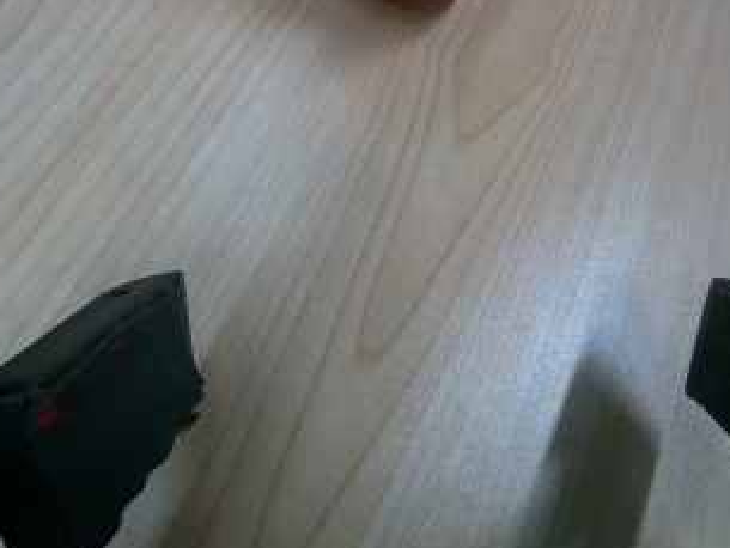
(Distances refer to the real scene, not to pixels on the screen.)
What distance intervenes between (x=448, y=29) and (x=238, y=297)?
0.299ft

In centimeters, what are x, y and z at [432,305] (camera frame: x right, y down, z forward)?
(1.4, 0.7, 10.9)

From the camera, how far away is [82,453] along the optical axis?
6.4 centimetres

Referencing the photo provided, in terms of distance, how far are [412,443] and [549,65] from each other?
0.341ft

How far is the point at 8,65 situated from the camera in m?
0.126

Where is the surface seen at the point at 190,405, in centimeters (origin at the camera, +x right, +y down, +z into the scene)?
(-3.2, 2.4, 9.7)

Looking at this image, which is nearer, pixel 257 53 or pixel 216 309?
pixel 216 309

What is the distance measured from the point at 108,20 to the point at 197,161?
1.91 inches

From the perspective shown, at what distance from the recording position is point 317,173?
0.393ft

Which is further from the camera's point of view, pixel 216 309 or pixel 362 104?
pixel 362 104

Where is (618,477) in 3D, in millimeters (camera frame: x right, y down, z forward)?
(49, 39, 97)

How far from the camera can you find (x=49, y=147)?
4.67 inches

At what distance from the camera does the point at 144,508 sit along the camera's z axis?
92mm

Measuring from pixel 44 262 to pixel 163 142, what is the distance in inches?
1.41

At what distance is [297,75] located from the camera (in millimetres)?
130

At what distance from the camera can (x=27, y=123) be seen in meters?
0.121

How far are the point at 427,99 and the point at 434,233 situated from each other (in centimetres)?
3.7

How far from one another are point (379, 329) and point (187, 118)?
67 mm

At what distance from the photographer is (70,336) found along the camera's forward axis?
0.068m

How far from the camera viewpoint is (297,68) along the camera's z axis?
0.131 m

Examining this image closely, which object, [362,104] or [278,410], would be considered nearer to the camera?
[278,410]
